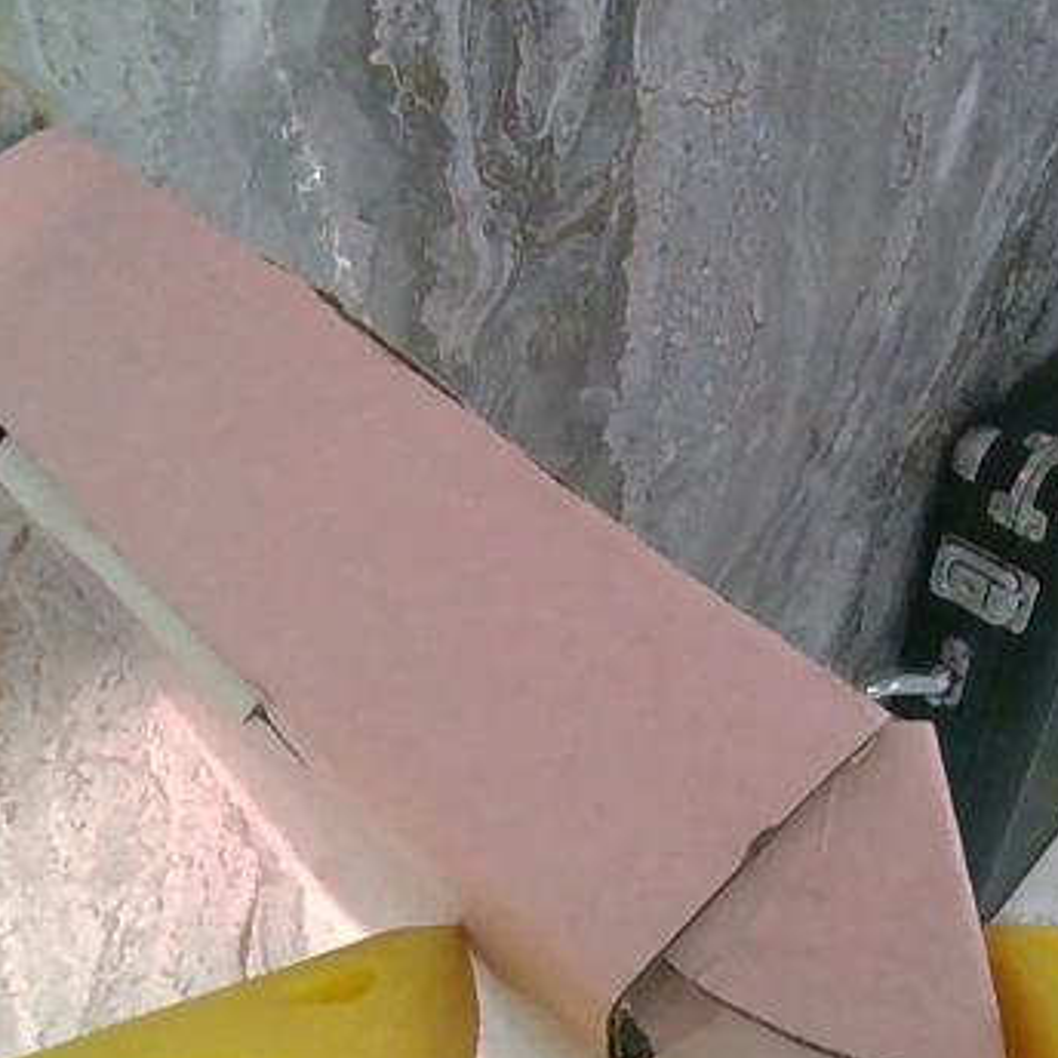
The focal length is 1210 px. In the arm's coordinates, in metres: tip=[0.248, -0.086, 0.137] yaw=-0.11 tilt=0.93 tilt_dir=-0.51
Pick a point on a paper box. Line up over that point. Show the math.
Paper box: pixel (493, 718)
Going straight down, the gripper lands at: (714, 988)
Gap right in the image ≈ 0.000 m
Gap up in the image ≈ 0.017 m
Image right, in the arm's axes = (cos(yaw), sin(yaw)) = (cos(-0.11), sin(-0.11)) = (0.994, -0.110)
Image up, in the arm's axes = (-sin(yaw), cos(yaw)) = (0.110, 0.994)
Move = gap right × image right + gap up × image up = 0.000 × (0.994, -0.110) + 0.017 × (0.110, 0.994) = (0.002, 0.017) m
Goal = tip + move = (0.248, -0.086) + (0.002, 0.017) = (0.250, -0.069) m
Length of the move = √(0.002² + 0.017²) = 0.017 m
Lined up before moving (within 0.02 m)? 0.017 < 0.02, so yes
